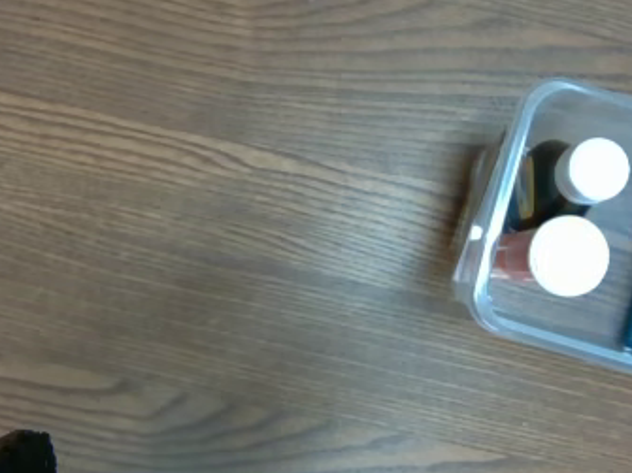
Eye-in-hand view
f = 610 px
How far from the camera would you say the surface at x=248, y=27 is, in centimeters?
40.3 centimeters
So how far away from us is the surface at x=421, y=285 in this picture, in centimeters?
39.6 centimeters
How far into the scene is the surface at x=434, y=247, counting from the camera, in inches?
15.7 inches
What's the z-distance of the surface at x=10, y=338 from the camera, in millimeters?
390 millimeters
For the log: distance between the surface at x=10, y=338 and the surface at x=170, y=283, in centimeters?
10.5 centimeters
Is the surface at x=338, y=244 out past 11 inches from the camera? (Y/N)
Y
